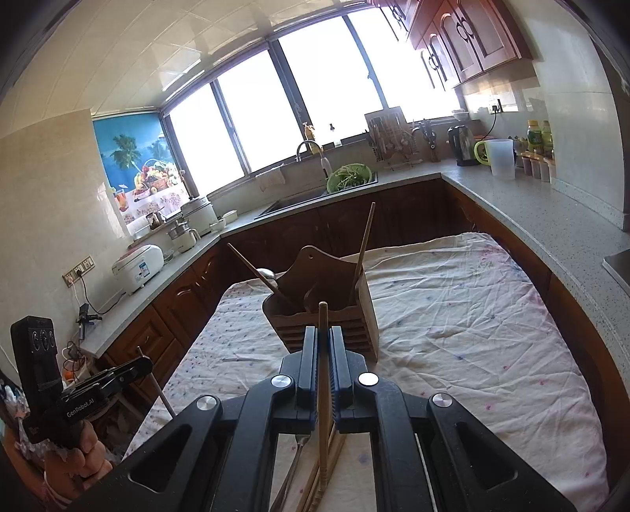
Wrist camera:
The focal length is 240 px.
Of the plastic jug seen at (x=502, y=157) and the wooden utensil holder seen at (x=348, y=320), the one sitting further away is the plastic jug.
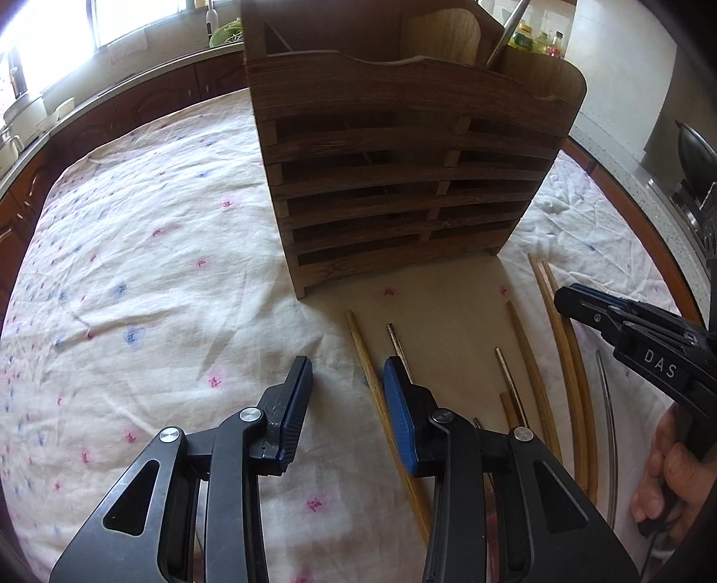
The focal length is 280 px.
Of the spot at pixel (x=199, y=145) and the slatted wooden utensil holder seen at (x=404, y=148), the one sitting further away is the spot at pixel (x=199, y=145).
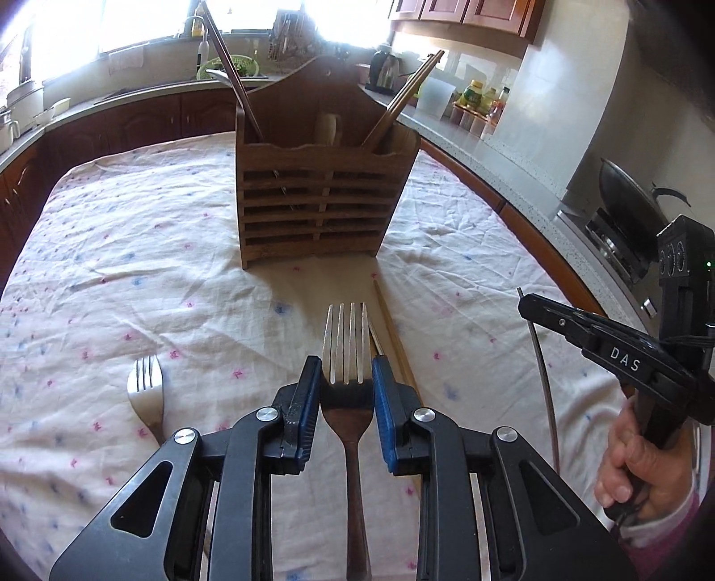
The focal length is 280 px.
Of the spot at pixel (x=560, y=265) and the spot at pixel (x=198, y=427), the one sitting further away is the spot at pixel (x=560, y=265).
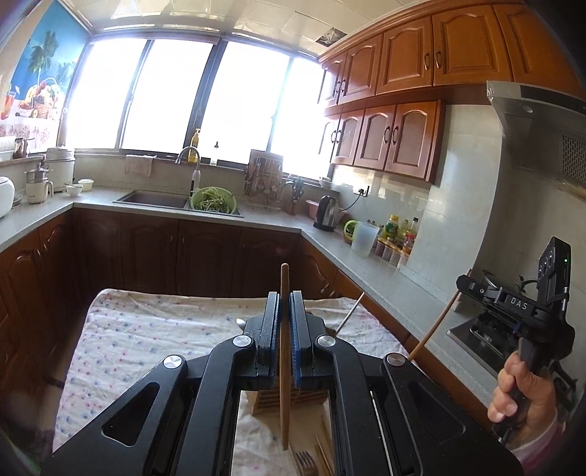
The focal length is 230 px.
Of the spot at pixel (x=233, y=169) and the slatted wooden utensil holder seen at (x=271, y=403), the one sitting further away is the spot at pixel (x=233, y=169).
